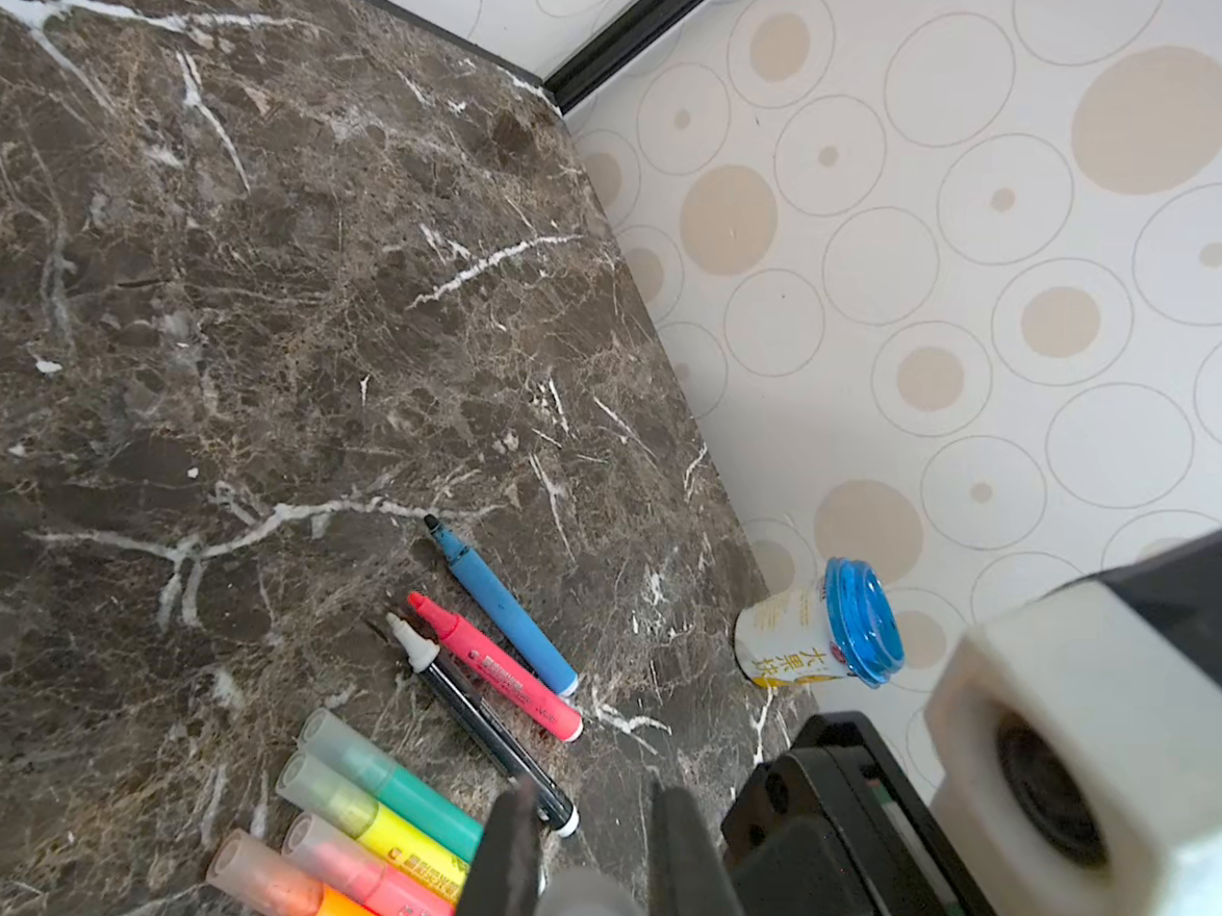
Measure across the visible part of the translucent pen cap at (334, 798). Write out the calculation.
Physical size: about 3.9 cm
Opposite edges: (284, 769), (373, 820)
Size in pixels = sqrt((373 - 284)^2 + (820 - 769)^2) = 103 px
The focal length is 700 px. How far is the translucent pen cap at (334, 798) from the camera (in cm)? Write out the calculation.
Distance = focal length * physical size / size in pixels = 700 * 3.9 / 103 = 26.5 cm
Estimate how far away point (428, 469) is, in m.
0.372
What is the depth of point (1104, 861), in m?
0.079
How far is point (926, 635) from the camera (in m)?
0.708
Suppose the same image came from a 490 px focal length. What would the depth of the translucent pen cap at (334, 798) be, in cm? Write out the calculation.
Distance = focal length * physical size / size in pixels = 490 * 3.9 / 103 = 18.6 cm
